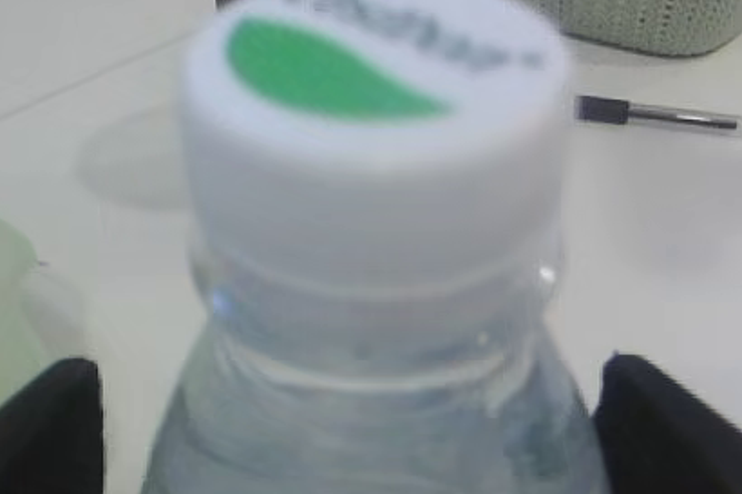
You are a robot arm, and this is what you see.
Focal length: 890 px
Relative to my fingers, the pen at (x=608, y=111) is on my right.
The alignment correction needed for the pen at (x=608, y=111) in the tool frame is 12.1 centimetres right and 4.1 centimetres down.
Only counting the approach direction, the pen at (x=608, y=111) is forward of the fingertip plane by 28.7 centimetres.
